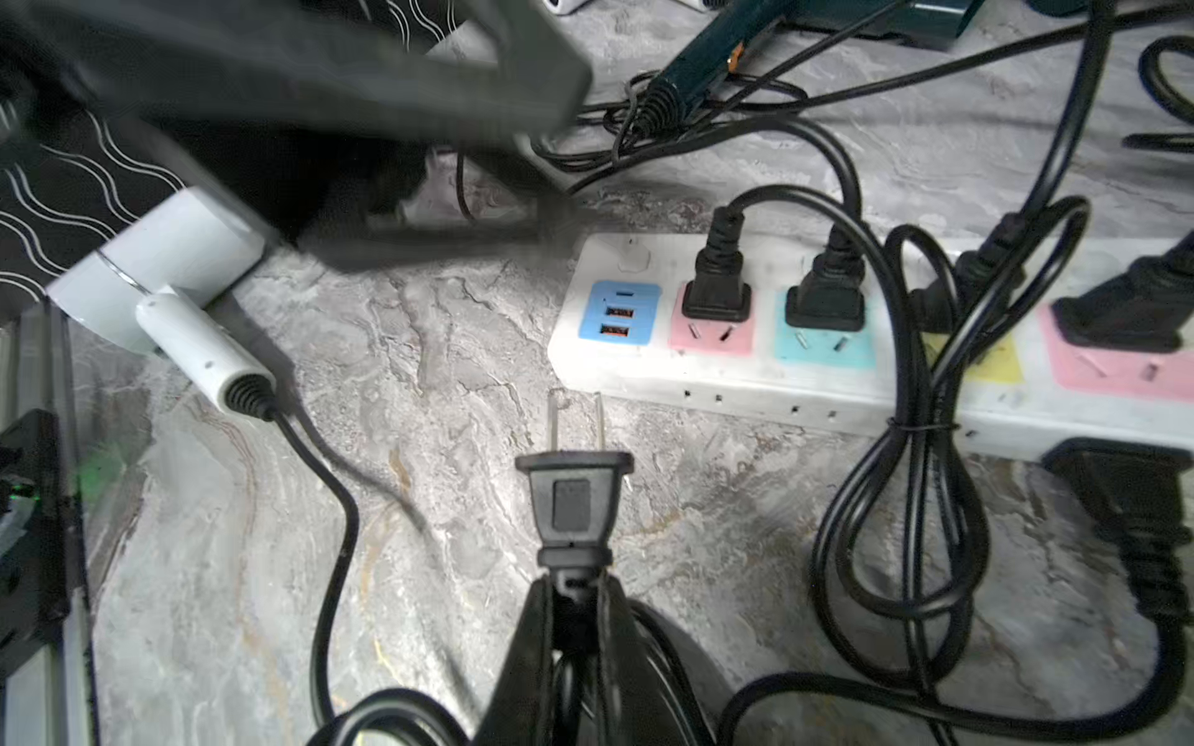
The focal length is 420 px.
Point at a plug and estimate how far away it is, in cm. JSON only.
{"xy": [715, 293], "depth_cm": 17.3}
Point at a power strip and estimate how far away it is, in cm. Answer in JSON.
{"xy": [1046, 392], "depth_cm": 13.6}
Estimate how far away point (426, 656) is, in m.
0.17
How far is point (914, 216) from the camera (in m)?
0.22
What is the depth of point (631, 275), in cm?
20.7
